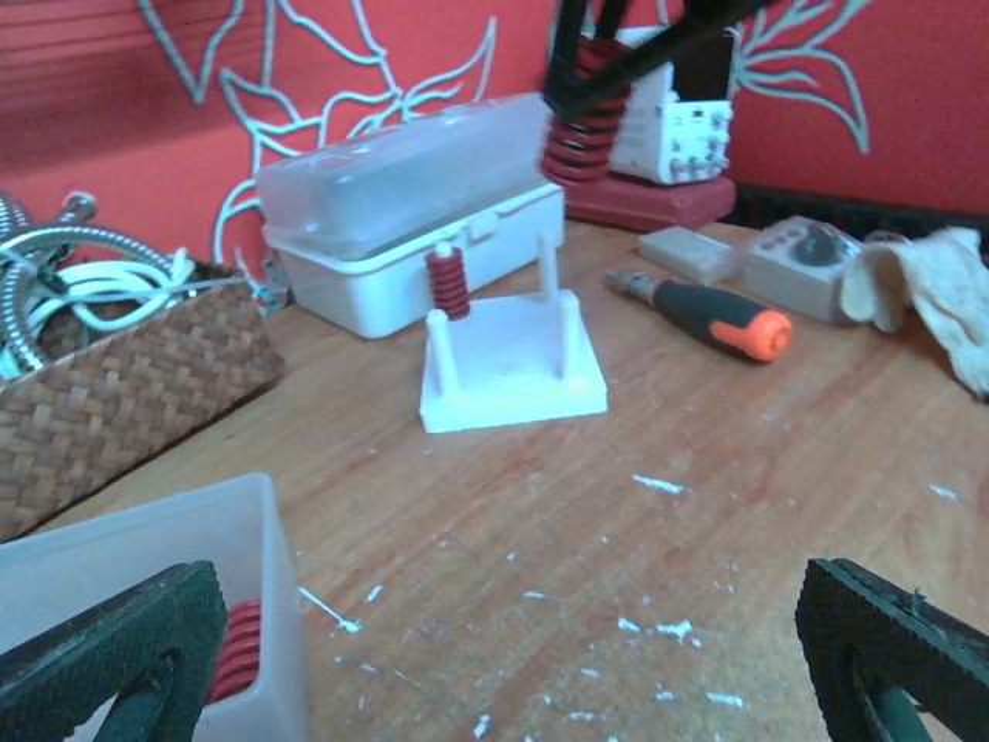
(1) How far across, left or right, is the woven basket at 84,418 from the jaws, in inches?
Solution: 9.8 inches to the left
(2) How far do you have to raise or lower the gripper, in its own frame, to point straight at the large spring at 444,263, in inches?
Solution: 1.9 inches down
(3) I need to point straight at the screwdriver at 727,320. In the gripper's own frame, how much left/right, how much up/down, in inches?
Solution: 5.8 inches to the right, then 2.8 inches down
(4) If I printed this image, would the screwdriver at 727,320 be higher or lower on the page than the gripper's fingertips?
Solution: higher
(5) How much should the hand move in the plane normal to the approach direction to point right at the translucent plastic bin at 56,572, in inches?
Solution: 7.4 inches to the left, then 4.3 inches down
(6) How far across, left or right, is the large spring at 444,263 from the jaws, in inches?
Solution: 2.0 inches to the left
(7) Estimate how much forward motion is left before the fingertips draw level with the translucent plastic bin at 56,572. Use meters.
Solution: 0.115 meters
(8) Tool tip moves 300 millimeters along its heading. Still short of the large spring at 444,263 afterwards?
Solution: yes
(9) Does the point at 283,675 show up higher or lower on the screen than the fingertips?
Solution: lower
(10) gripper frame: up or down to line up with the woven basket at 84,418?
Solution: down
